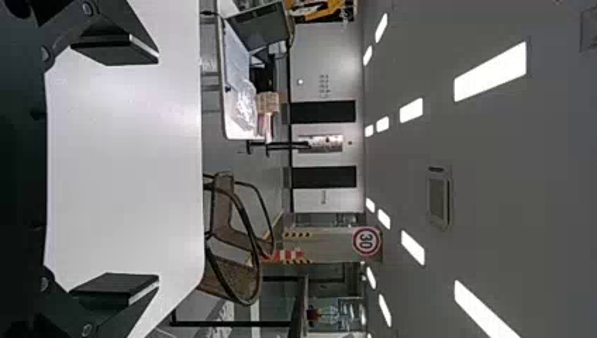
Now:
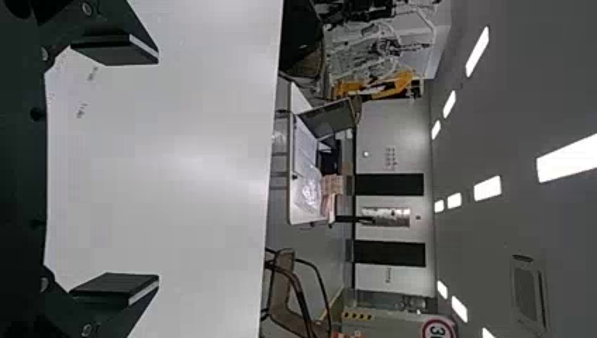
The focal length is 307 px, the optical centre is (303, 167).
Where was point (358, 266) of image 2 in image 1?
[295, 192]
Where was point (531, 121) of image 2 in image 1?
[452, 44]
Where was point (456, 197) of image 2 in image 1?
[384, 121]
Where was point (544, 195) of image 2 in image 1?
[458, 112]
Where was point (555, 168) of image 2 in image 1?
[469, 87]
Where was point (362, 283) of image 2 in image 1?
[300, 206]
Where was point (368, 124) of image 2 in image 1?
[301, 50]
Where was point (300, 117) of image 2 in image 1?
[229, 22]
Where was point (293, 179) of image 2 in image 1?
[226, 91]
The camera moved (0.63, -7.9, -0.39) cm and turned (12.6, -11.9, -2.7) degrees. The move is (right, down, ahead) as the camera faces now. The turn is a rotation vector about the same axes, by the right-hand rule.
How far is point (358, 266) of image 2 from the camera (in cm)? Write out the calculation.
In image 1: (295, 192)
Lens distortion: small
Without the rotation = (295, 192) rotated by (-12.6, 11.9, 2.7) degrees = (358, 265)
Shift in y = 265 - 266 = -1 px, too small to triangulate
Depth by eye ≈ 972.0 cm
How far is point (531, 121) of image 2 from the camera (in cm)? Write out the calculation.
In image 1: (452, 44)
Lens distortion: small
Without the rotation = (452, 44) rotated by (-12.6, 11.9, 2.7) degrees = (533, 115)
Shift in y = 115 - 121 = -6 px, too small to triangulate
Depth by eye ≈ 347.9 cm
